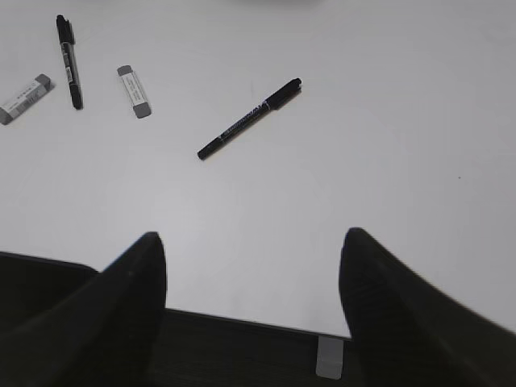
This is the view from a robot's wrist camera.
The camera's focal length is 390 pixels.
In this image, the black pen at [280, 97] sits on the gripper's right.
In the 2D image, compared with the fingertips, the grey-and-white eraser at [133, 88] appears higher.
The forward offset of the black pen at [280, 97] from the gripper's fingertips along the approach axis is 305 millimeters.
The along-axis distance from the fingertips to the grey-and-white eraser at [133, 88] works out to 315 millimeters.
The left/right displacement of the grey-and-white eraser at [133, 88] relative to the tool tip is 120 millimeters left.
